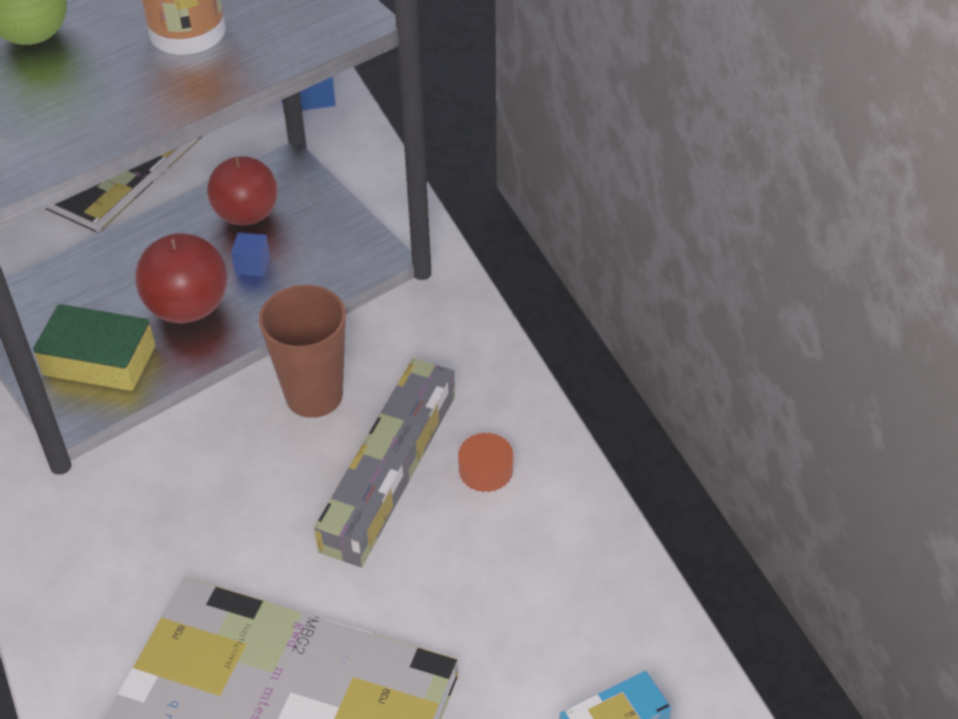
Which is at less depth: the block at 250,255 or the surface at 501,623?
the surface at 501,623
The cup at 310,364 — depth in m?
1.29m
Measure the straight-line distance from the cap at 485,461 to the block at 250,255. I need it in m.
0.32m
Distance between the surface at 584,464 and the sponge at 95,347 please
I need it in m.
0.45m
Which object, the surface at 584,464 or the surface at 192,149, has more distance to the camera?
the surface at 192,149
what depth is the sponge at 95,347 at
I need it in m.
1.34m
